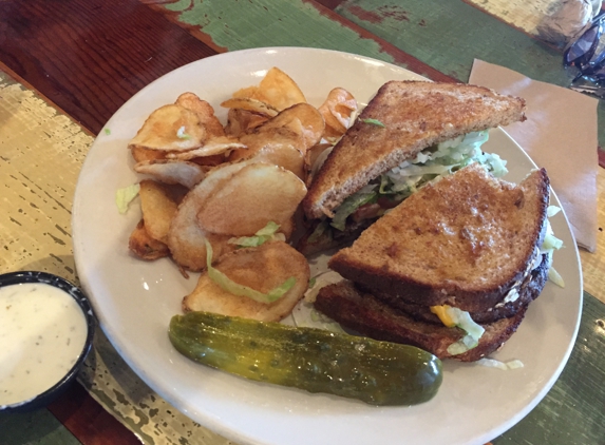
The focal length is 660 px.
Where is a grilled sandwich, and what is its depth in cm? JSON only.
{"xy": [448, 266], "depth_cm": 30.8}
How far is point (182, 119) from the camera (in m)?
0.32
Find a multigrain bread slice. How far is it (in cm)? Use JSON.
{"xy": [404, 134], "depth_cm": 35.0}
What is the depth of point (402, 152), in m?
0.35
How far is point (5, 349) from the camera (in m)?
0.27
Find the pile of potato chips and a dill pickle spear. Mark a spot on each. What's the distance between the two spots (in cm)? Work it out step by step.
Pile of potato chips: pixel (233, 186), depth ≈ 29.1 cm
Dill pickle spear: pixel (309, 359), depth ≈ 27.0 cm
Gap in the image plane ≈ 7.9 cm
Depth gap = 29.1 - 27.0 = 2.1 cm
Distance = √(gap in the image plane² + depth gap²) = √(7.9² + 2.1²) = 8.2 cm
